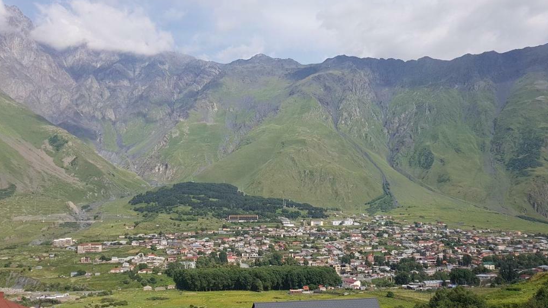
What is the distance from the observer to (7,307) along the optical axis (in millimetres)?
29965

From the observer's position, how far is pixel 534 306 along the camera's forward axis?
5157 cm

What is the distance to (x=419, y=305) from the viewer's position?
5819 centimetres

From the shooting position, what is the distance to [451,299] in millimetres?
54428

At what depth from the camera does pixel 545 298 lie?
55.2 metres
